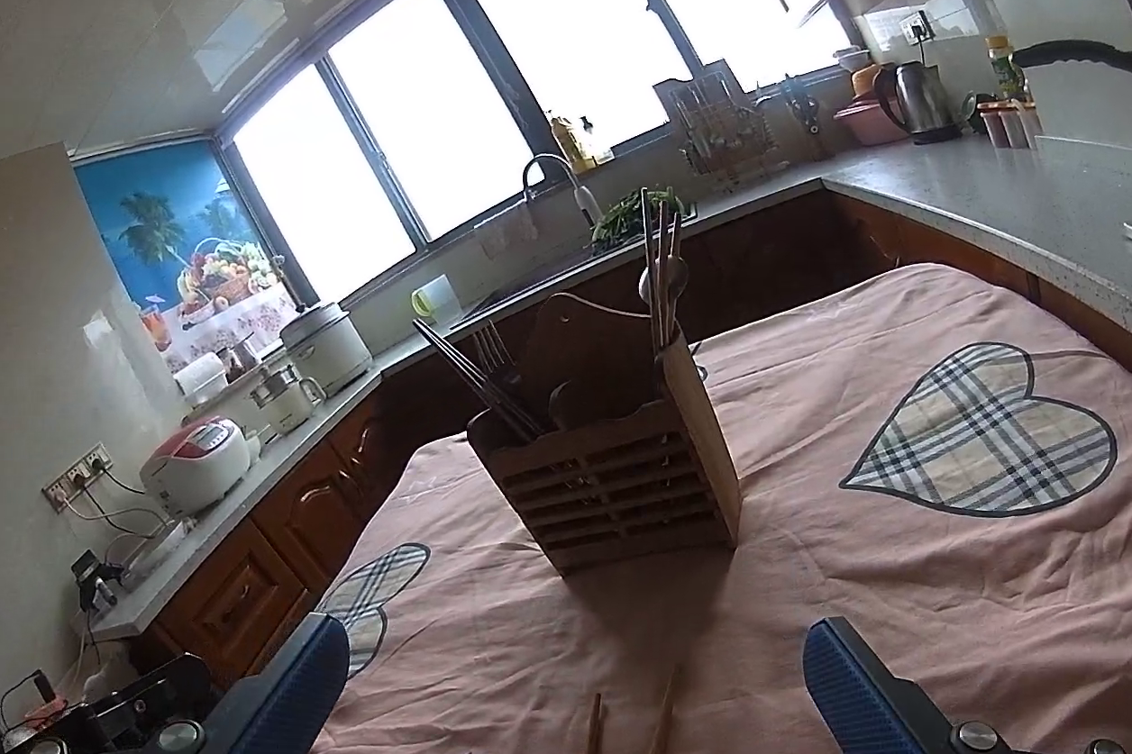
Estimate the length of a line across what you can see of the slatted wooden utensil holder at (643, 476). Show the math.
Actual size ≈ 18.5 cm
Edges: (548, 301), (638, 554)
Size in the image = √((638 − 548)² + (554 − 301)²) = 269 px
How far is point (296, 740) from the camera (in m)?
0.08
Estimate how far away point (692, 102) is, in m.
1.42
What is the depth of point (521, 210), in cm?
184.1
